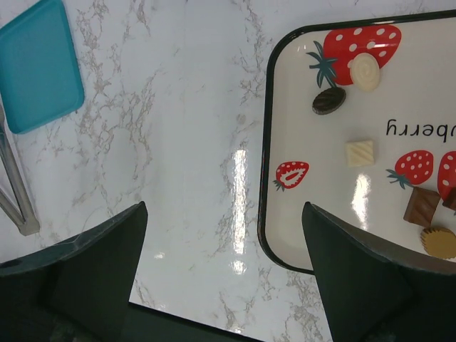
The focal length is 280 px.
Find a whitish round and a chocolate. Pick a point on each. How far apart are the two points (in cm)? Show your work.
Whitish round: at (365, 70), depth: about 27.4 cm
Chocolate: at (423, 202), depth: about 26.2 cm
Difference in the image plane: about 13.9 cm
Depth difference = 27.4 - 26.2 = 1.2 cm
Straight-line distance = sqrt(difference in the image plane^2 + depth difference^2) = sqrt(13.9^2 + 1.2^2) = 14.0 cm
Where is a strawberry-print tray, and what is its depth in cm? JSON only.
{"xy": [407, 115], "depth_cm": 27.3}
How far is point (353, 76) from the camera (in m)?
0.283
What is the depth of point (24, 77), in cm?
48.6
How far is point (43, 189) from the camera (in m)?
0.492
